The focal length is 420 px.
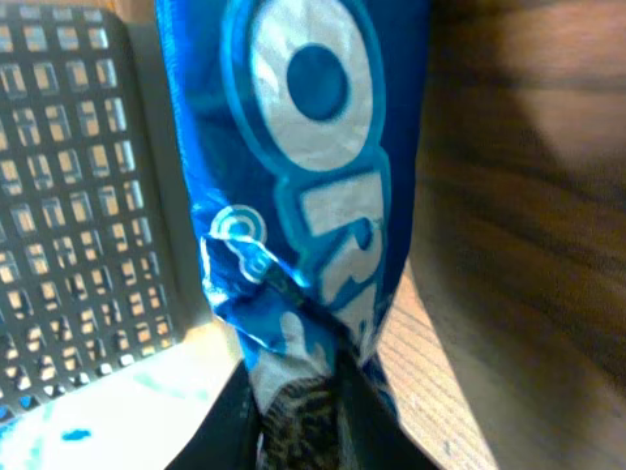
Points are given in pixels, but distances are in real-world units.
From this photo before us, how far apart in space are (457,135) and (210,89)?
52 millimetres

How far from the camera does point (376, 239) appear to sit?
0.083 m

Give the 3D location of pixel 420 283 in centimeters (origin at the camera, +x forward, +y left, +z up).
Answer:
(11.3, -2.8, -1.3)

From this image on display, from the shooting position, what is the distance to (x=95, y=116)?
1.114 ft

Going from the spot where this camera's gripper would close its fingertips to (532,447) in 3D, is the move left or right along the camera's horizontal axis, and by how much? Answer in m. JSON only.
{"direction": "right", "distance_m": 0.053}

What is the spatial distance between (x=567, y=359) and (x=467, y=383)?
31 millimetres

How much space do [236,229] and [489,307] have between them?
5.8 cm

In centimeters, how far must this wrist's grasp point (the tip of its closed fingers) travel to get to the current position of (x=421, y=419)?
5.6

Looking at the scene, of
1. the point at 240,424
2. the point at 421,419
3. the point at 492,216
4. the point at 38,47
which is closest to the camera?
the point at 240,424

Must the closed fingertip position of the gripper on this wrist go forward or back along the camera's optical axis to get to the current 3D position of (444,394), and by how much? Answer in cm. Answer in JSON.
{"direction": "forward", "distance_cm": 2.1}

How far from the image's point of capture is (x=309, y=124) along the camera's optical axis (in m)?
0.070

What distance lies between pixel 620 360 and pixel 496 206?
3.3 cm

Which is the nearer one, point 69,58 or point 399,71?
point 399,71

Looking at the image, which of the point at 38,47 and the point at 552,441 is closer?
the point at 552,441

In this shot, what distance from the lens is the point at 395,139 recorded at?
8.0 centimetres

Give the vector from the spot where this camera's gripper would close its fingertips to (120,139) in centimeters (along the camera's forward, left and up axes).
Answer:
(26.2, 16.1, 11.8)

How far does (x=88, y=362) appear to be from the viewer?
1.296 ft

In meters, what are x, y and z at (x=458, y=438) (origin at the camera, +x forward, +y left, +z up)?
(0.115, -0.039, -0.054)

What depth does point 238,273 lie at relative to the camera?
0.074 meters

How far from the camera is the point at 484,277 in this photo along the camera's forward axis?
93 millimetres

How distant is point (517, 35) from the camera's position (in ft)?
0.238

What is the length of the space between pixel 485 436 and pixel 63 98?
0.362m

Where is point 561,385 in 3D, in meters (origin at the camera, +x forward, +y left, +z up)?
(0.082, -0.047, -0.028)

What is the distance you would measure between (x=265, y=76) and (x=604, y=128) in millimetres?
51

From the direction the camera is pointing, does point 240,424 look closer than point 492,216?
Yes

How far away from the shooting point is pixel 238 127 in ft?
0.219

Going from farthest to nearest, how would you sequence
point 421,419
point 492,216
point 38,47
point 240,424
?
point 38,47
point 421,419
point 492,216
point 240,424
